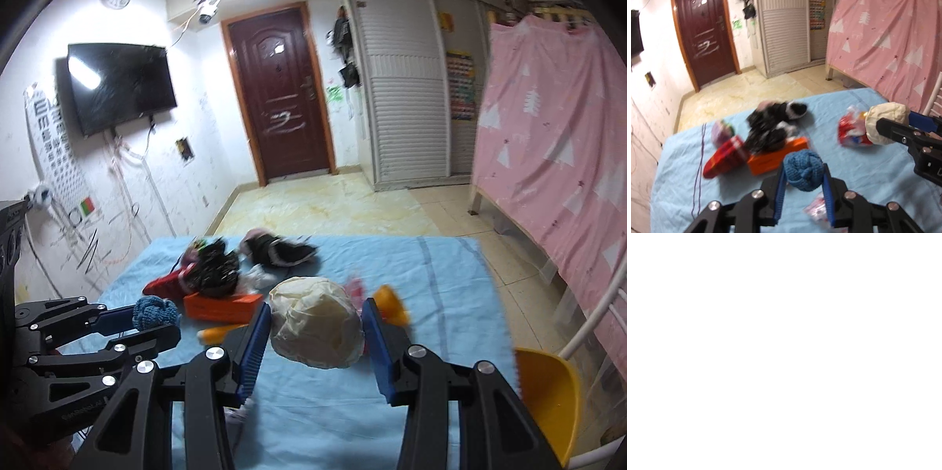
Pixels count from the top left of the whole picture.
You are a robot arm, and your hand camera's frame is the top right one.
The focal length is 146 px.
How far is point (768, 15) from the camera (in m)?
1.376
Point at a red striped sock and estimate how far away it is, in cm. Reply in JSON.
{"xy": [724, 157], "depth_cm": 17.3}
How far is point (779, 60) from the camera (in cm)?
193.9
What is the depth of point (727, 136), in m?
0.214
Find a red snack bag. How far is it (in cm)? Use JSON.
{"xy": [851, 132], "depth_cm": 22.8}
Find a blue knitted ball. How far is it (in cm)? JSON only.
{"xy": [802, 170], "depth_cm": 10.2}
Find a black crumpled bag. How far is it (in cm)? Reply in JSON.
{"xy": [766, 133], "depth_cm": 18.6}
